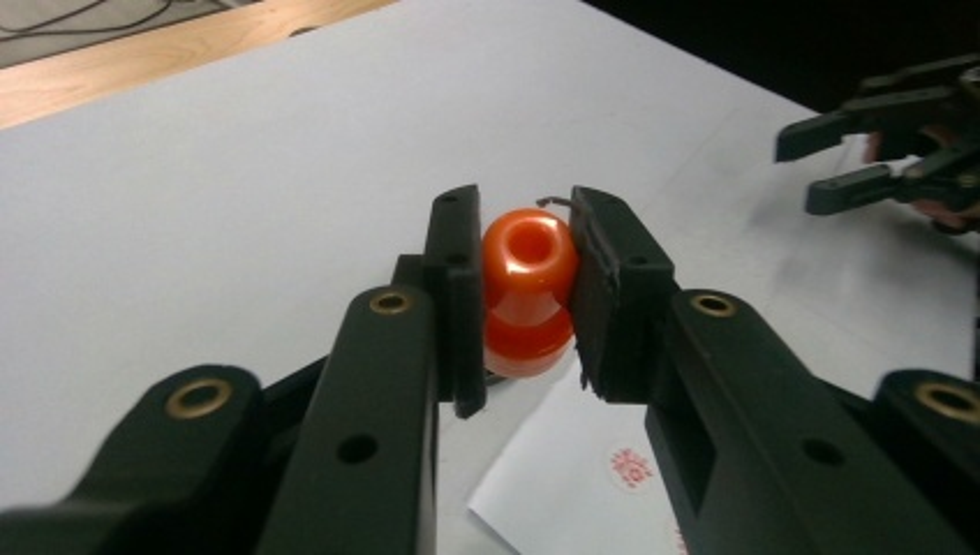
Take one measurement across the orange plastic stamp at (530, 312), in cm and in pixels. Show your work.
Physical size: about 3.7 cm
Opposite edges: (530, 209), (530, 375)
Size in the image = 375 - 209 = 166 px
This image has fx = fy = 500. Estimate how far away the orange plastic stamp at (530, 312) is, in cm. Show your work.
Distance from the camera = focal length * physical size / size in the image = 500 * 3.7 / 166 = 11.1 cm
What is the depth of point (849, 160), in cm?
40.8
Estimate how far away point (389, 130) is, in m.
0.33
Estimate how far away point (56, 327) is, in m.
0.21
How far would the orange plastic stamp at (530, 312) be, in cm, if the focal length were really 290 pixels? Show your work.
Distance from the camera = focal length * physical size / size in the image = 290 * 3.7 / 166 = 6.5 cm
